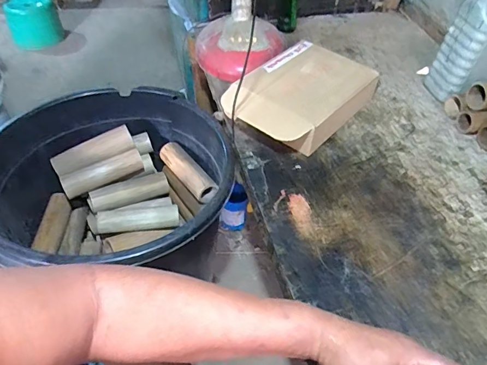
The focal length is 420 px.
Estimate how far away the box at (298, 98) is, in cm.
87.8
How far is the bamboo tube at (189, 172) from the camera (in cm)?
93.9
